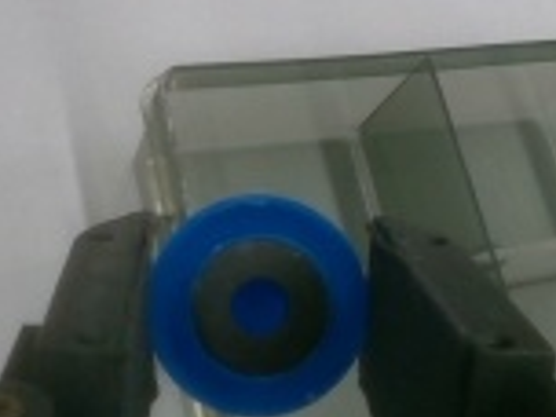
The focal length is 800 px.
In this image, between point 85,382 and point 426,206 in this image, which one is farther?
point 426,206

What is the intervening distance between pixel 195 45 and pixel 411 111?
62 mm

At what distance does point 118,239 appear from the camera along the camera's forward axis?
0.092 meters

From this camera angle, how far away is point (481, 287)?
0.082 meters

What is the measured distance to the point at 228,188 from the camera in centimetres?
20.3

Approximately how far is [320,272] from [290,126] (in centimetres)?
12.1

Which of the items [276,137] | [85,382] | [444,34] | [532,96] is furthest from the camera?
[444,34]

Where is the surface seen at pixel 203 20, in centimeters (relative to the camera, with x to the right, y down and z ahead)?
(-2.1, -5.2, 22.1)

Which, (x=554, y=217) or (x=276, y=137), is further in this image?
(x=554, y=217)

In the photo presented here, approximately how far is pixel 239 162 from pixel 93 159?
3.8 centimetres

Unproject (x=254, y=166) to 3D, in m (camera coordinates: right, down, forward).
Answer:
(-0.007, -0.011, 0.208)

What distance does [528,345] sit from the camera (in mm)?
72

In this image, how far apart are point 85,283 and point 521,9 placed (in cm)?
21.9

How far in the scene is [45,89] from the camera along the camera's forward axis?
0.197 m

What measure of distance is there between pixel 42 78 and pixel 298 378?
0.137 m

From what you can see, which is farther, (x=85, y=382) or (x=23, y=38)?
(x=23, y=38)

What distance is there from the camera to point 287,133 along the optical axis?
8.12 inches

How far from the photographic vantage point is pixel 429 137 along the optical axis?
19.1cm

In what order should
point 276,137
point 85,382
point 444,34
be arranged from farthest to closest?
point 444,34 → point 276,137 → point 85,382

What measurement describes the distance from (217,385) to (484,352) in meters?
0.030

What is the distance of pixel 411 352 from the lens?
81 millimetres

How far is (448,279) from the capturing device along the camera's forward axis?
0.082 metres

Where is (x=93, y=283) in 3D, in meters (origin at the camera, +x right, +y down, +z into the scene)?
(-0.019, 0.008, 0.081)
